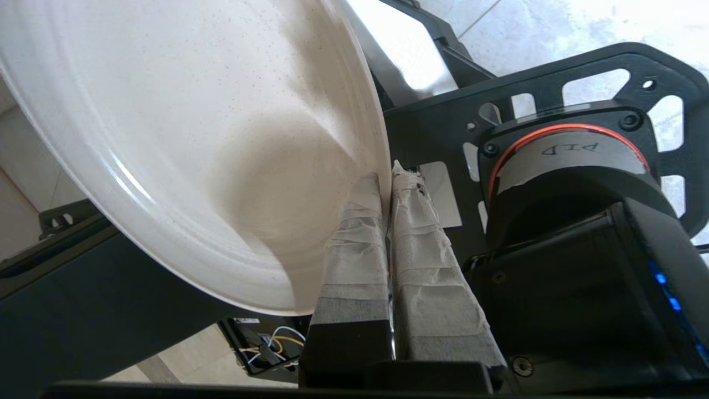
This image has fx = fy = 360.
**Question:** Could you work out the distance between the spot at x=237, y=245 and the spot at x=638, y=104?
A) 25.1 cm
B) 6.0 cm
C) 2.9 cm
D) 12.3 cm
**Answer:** A)

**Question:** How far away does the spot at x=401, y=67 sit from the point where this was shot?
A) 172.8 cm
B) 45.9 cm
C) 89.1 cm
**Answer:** B)

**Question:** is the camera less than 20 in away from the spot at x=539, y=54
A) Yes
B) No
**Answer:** B)

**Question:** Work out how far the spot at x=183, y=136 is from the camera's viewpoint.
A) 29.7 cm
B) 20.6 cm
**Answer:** B)

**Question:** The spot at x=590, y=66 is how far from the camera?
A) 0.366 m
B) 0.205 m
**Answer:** B)

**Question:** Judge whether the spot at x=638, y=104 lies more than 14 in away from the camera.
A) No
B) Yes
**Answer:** A)

